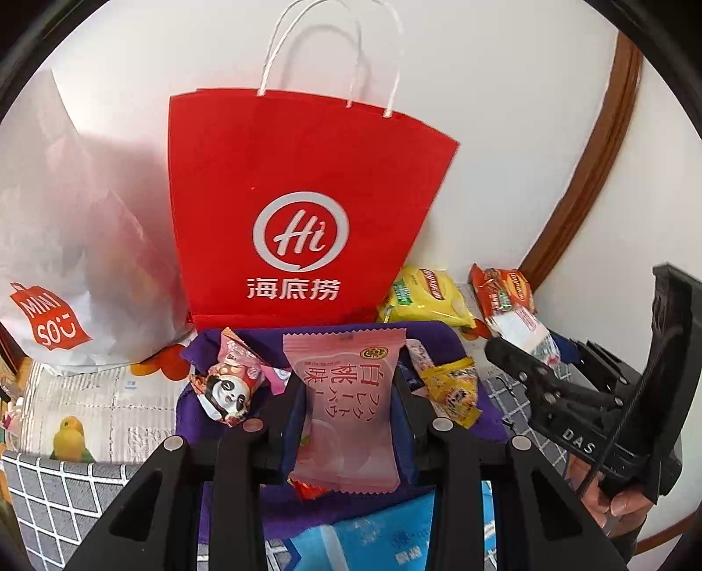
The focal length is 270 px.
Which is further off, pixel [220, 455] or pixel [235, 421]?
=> Pixel [235, 421] is further.
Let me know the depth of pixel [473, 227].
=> Looks like 43.4cm.
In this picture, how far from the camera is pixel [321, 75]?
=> It's roughly 20.3cm from the lens.
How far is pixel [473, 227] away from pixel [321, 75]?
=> approx 35.8cm
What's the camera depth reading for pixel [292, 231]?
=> Around 22.3cm.
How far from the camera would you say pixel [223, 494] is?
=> Roughly 4.6cm.
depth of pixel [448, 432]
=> It's 6.9cm away.
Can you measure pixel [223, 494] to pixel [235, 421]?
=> It comes to 19.6cm.
